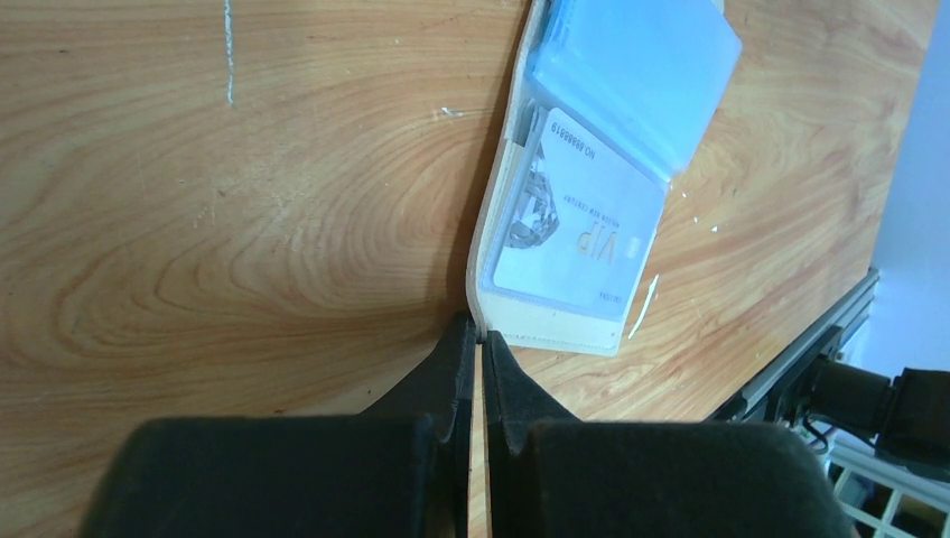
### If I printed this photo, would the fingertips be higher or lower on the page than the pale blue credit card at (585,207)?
lower

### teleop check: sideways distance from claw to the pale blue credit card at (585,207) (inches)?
1.4 inches to the right

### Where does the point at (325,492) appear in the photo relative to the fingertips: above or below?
below

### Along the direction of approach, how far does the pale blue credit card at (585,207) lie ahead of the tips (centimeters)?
4.5 centimeters

